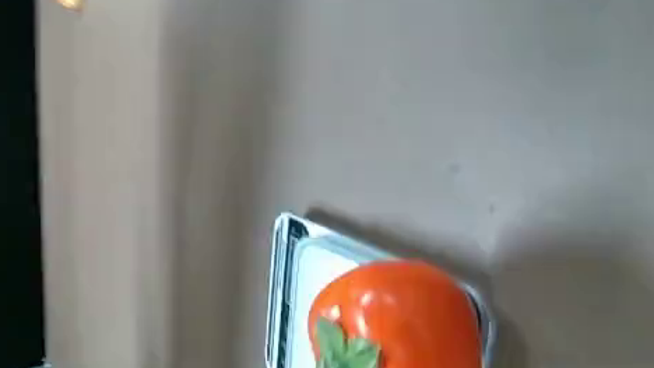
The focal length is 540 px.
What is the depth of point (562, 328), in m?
0.263
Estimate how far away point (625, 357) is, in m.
0.240
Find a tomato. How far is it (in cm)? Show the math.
Pixel: (394, 322)
Opposite edges: (315, 366), (478, 339)
Span in the image = sqrt((478 - 315)^2 + (366 - 339)^2) = 165 px
Actual span ≈ 7.5 cm
Depth = focal length * actual span / span in the image = 540 * 7.5 / 165 = 24.5 cm
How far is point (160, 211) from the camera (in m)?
0.697
